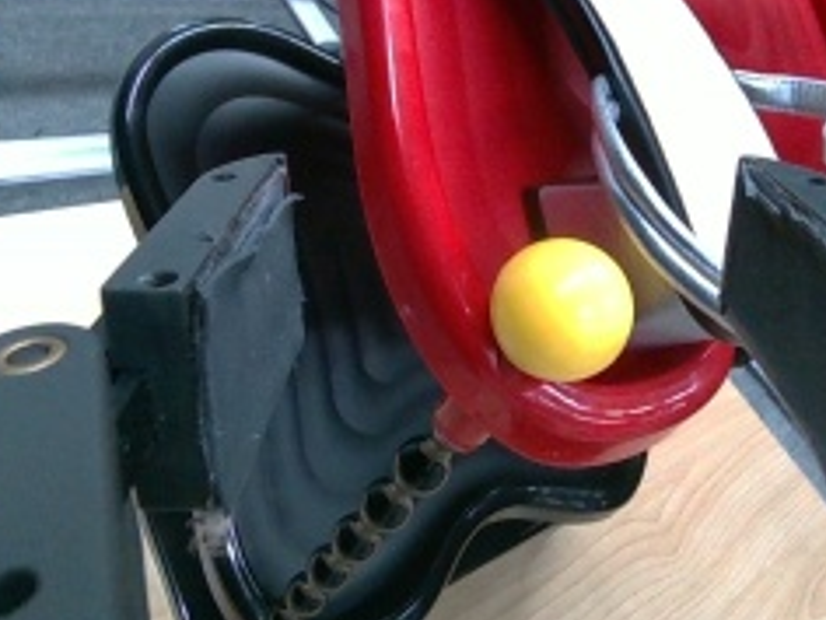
> Judging by the image, how wide do you think the yellow ball is (centimeters)?
3.0cm.
> From the camera, how far is the yellow ball (centimeters)?
15.8cm.
